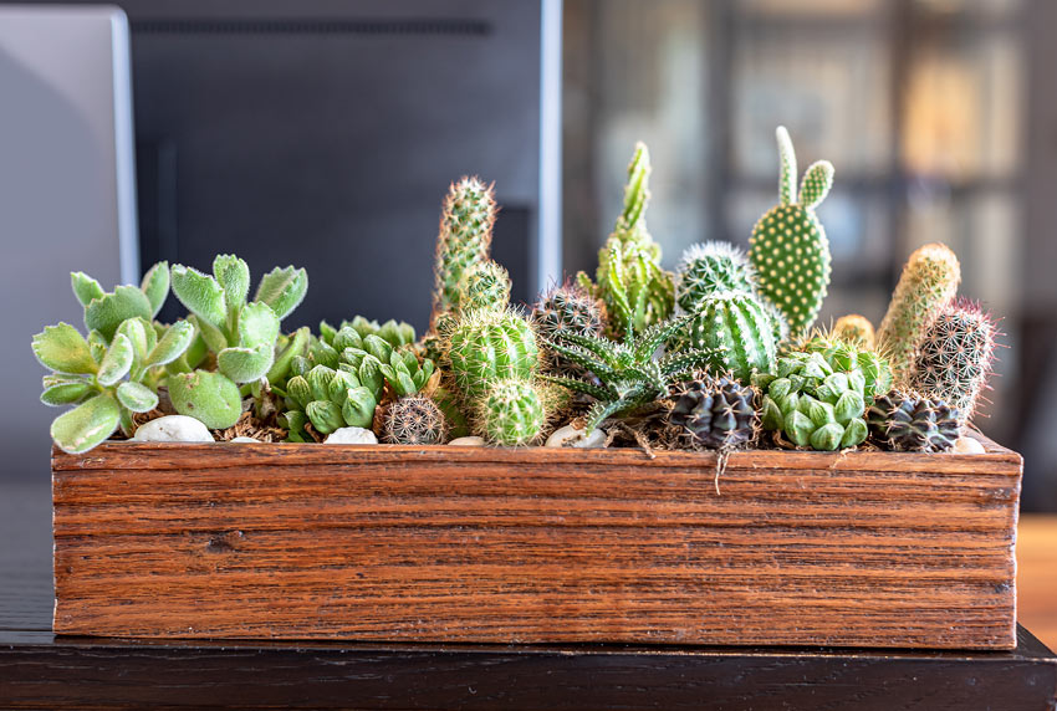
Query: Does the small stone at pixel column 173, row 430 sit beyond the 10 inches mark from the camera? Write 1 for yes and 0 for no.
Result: 1
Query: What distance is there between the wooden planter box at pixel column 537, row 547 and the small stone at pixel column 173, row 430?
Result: It comes to 6 inches.
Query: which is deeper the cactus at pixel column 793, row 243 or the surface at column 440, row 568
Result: That would be the cactus at pixel column 793, row 243.
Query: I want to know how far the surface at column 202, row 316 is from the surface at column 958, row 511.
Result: Around 13 inches.
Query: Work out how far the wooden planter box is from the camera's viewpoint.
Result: Roughly 24 inches.
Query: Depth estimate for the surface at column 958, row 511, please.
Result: It's 24 inches away.
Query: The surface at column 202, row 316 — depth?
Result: 25 inches or so.
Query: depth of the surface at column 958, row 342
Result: Around 26 inches.
